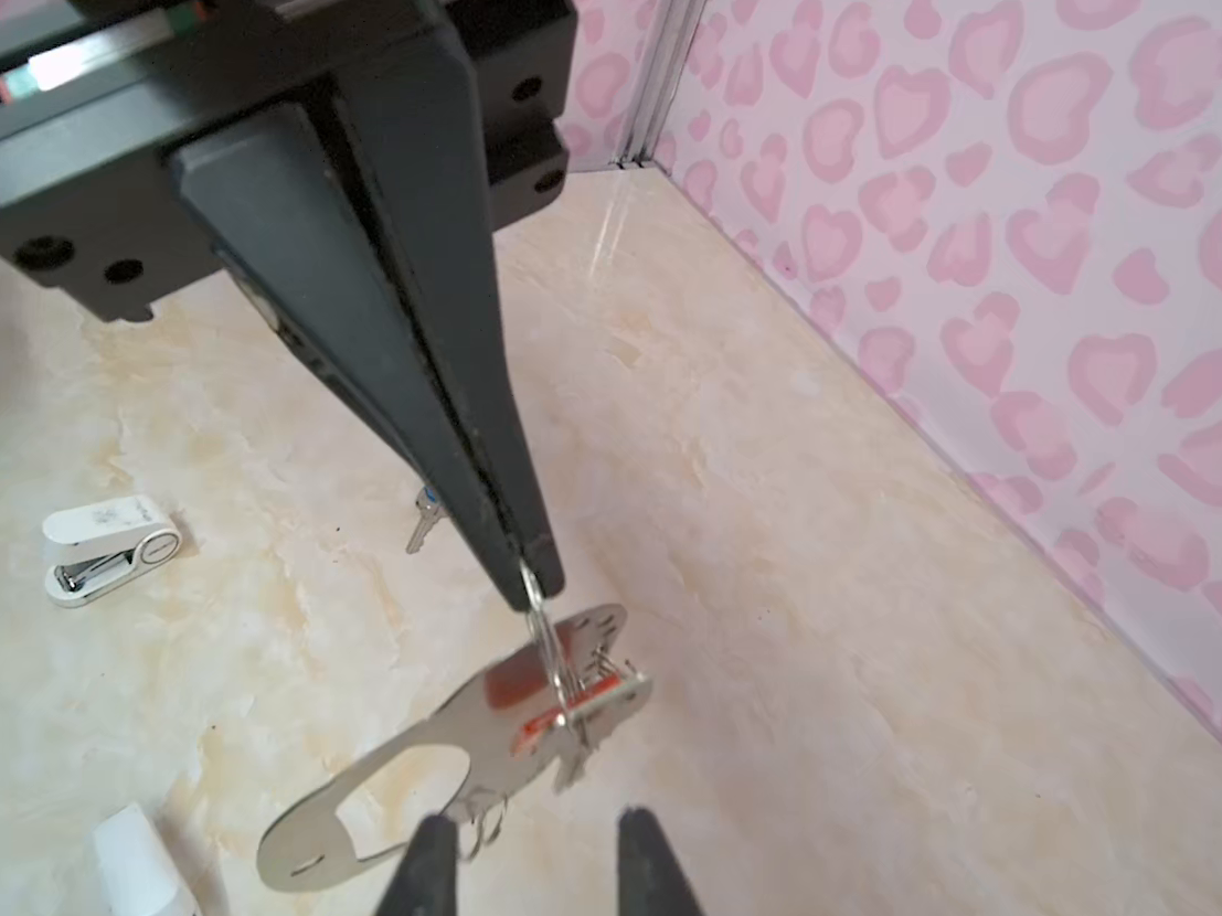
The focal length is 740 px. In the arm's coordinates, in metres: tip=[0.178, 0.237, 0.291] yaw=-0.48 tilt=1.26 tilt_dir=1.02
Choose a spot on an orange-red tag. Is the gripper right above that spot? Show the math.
Orange-red tag: pixel (572, 716)
Going straight down, the gripper lands: below the picture
Offset right in the picture ~ 0.012 m
Offset up in the picture ~ 0.027 m
Picture right, in the arm's axes = (cos(yaw), sin(yaw)) = (cos(-0.48), sin(-0.48)) = (0.887, -0.462)
Picture up, in the arm's axes = (-sin(yaw), cos(yaw)) = (0.462, 0.887)
Move = offset right * picture right + offset up * picture up = 0.012 * (0.887, -0.462) + 0.027 * (0.462, 0.887) = (0.023, 0.018) m
Goal = tip + move = (0.178, 0.237) + (0.023, 0.018) = (0.201, 0.255) m
Distance to move = sqrt(0.023**2 + 0.018**2) = 0.029 m
Lined up (within 0.02 m)? 0.029 >= 0.02, so no
